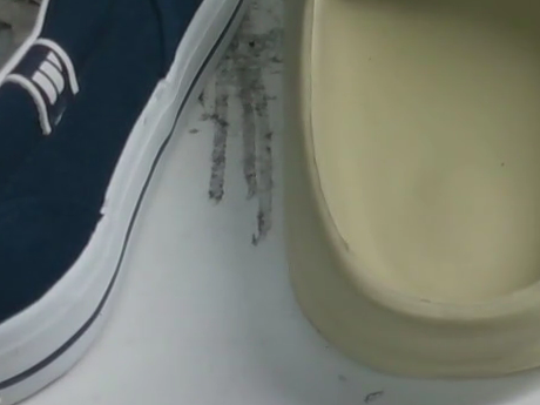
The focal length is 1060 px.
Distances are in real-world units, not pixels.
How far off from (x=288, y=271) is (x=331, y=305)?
3.8 centimetres

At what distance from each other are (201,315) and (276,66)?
10.1 centimetres

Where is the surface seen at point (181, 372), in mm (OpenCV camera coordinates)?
(-24, 47, 303)

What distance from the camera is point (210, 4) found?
0.340 m

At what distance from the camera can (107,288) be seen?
30.2 cm

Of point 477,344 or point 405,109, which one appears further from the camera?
point 405,109

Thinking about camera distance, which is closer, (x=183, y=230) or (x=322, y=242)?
(x=322, y=242)

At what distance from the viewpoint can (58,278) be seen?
0.279 metres

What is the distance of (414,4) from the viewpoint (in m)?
0.337

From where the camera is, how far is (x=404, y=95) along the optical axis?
12.45 inches

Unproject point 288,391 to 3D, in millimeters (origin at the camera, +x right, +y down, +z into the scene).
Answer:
(5, 51, 292)

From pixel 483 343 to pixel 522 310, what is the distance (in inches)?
0.60

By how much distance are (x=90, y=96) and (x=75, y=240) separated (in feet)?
0.126

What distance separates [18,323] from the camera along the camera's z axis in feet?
0.910

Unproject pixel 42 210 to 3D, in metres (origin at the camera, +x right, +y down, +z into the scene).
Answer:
(-0.056, 0.002, 0.272)

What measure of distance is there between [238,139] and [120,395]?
0.098 metres

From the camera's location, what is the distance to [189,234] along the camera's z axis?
0.334m

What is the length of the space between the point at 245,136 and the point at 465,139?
0.083 metres

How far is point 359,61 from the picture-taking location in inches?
12.62

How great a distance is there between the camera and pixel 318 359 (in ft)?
0.972

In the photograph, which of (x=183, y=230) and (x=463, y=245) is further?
(x=183, y=230)
